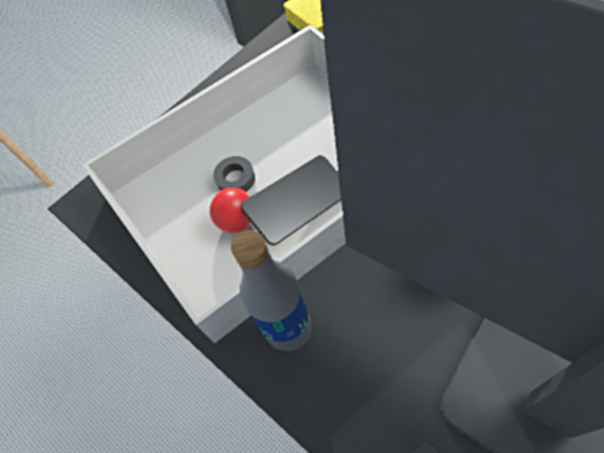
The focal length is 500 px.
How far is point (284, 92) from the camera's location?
82.8cm

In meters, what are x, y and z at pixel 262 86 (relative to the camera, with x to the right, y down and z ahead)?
(-0.062, -0.224, 0.812)

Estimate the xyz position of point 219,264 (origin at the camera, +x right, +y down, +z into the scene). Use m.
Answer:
(-0.112, 0.052, 0.686)

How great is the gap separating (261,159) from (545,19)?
1.919 ft

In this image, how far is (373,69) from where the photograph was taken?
0.946 feet

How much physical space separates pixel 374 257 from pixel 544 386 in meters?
0.220

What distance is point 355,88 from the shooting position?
31.1 centimetres

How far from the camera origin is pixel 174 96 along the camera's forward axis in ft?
6.408

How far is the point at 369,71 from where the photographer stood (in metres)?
0.292

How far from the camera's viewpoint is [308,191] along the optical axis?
687 mm

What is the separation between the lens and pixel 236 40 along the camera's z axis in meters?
2.065

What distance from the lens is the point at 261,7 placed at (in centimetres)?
195.0

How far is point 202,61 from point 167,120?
4.593ft

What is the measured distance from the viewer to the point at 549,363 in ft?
1.834

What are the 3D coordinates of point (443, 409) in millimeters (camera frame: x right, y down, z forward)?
(160, 208, 551)
